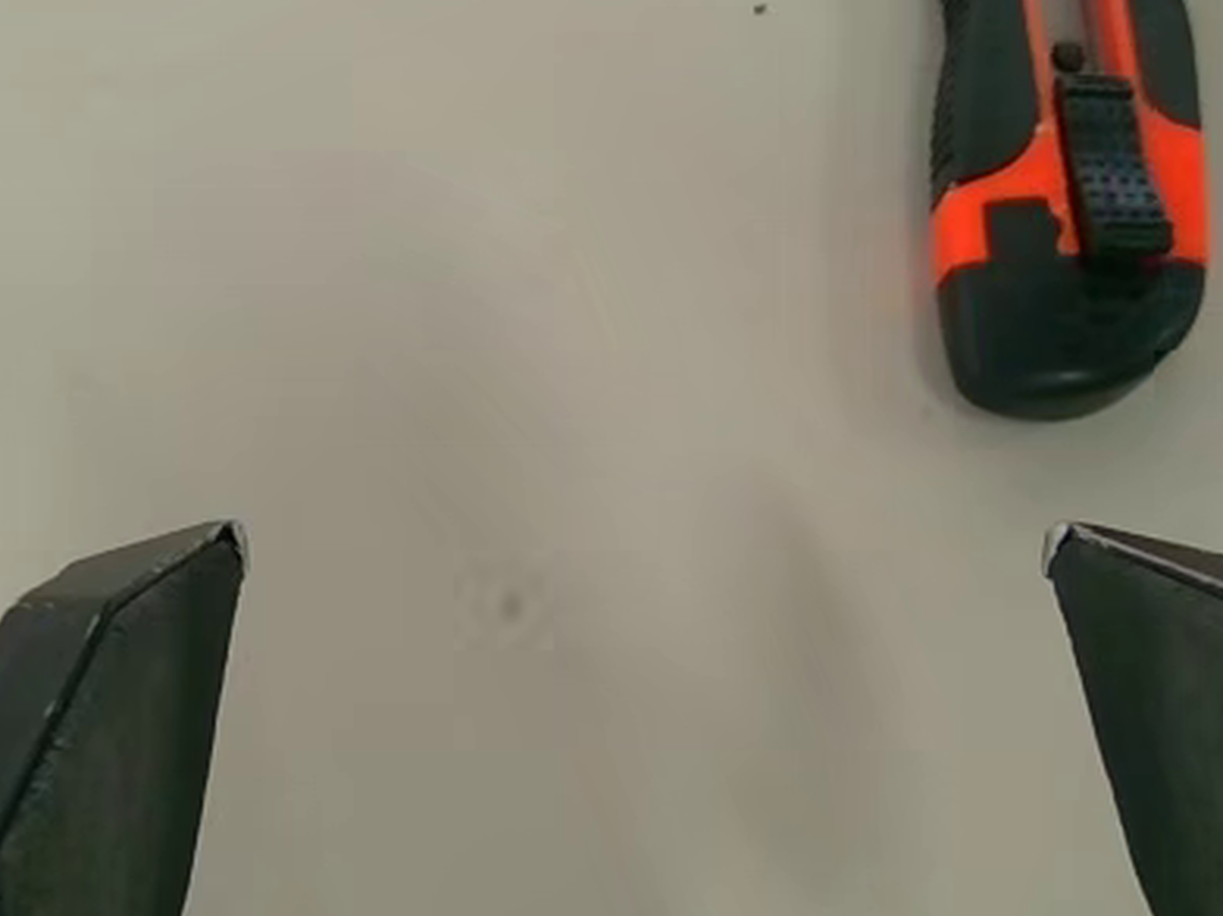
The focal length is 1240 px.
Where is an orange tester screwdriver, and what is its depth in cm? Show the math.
Location: (1065, 142)
Endpoints: (939, 85), (1196, 80)
Size in pixels = sqrt((1196 - 939)^2 + (85 - 80)^2) = 257 px
Physical size: about 3.7 cm
Depth = focal length * physical size / size in pixels = 1240 * 3.7 / 257 = 17.9 cm
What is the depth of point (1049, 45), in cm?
17.8
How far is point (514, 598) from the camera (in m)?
0.164
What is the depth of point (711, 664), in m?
0.163
